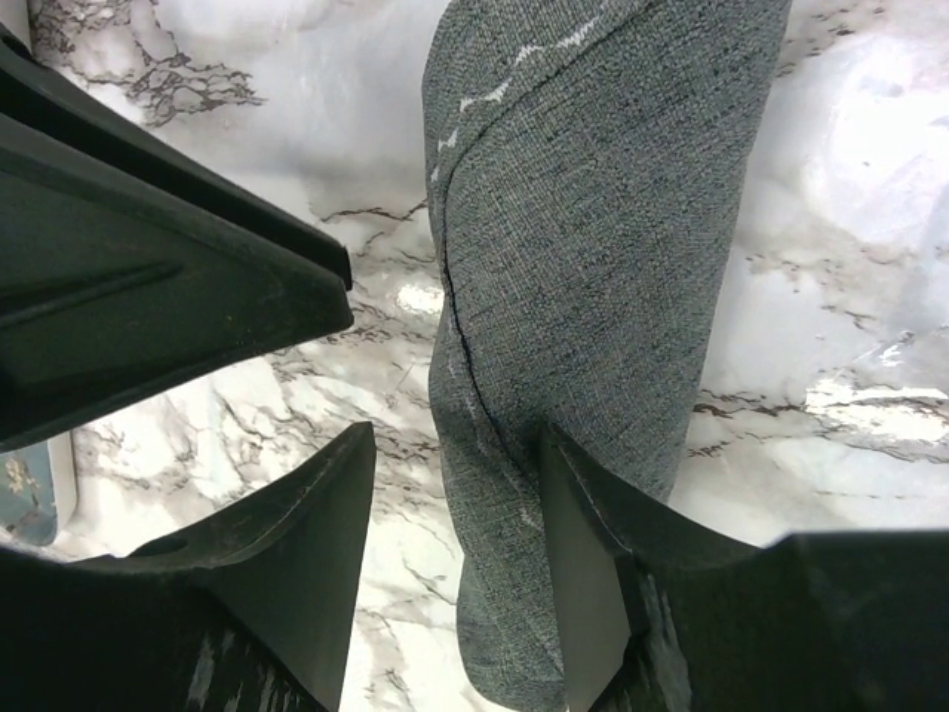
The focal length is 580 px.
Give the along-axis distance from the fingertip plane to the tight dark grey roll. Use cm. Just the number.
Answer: 3.0
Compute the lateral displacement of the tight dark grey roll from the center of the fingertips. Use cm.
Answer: right 2.9
